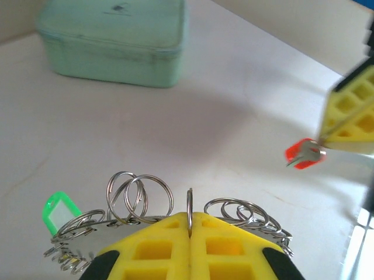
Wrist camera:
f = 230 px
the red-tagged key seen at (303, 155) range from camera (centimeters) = 17.9
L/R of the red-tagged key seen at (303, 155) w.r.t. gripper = right
